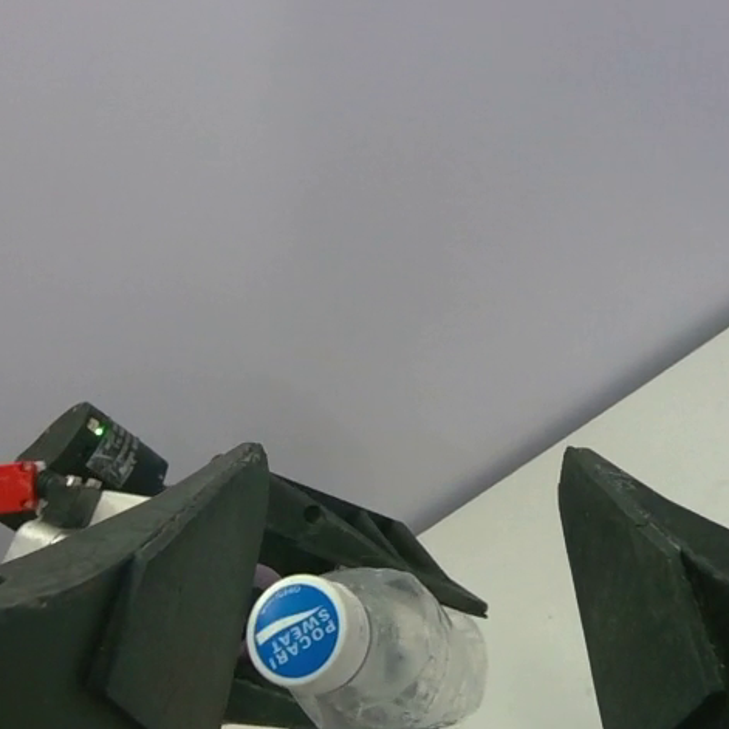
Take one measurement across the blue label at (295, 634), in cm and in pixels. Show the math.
Actual span ~ 2.4 cm
Endpoints: (295, 585), (295, 677)
Span in pixels = 677 - 585 = 92 px
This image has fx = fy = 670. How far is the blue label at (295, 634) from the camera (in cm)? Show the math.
Distance from the camera = focal length * actual span / span in pixels = 670 * 2.4 / 92 = 17.5 cm
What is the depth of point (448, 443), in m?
0.802
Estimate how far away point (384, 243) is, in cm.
66.5
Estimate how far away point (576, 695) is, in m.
0.608
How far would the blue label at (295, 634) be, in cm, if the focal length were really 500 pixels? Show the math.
Distance from the camera = focal length * actual span / span in pixels = 500 * 2.4 / 92 = 13.0 cm
